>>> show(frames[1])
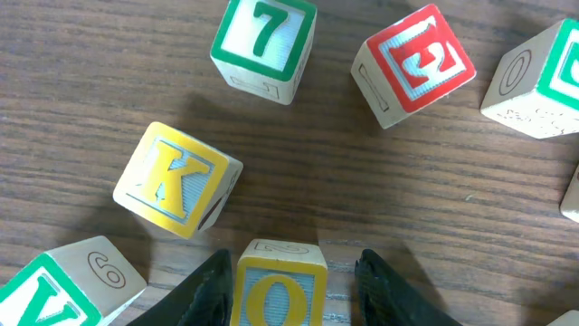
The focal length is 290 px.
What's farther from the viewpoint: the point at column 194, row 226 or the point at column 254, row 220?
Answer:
The point at column 254, row 220
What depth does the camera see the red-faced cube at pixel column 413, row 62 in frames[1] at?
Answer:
~3.9 in
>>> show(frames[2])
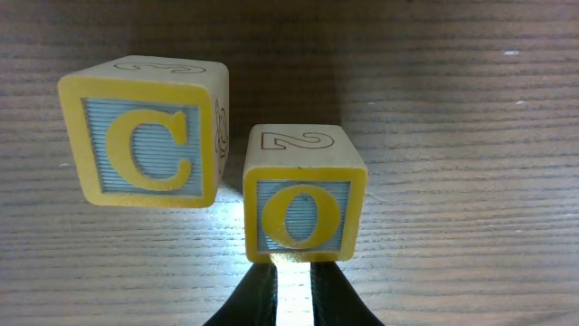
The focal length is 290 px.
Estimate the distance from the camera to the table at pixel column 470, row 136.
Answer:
~4.0 in
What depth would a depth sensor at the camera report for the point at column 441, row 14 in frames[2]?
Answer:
~3.3 in
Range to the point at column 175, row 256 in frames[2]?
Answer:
~4.5 in
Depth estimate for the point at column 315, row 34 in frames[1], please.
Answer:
~5.2 in
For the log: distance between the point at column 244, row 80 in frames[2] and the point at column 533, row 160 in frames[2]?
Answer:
~4.3 in
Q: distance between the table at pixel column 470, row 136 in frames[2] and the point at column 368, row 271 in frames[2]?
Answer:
~2.7 in
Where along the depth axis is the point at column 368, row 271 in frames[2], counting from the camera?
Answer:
~5.0 in
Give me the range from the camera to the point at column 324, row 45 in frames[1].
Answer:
~5.2 in
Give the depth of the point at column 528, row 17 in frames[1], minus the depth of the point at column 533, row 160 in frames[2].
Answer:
1.0 in
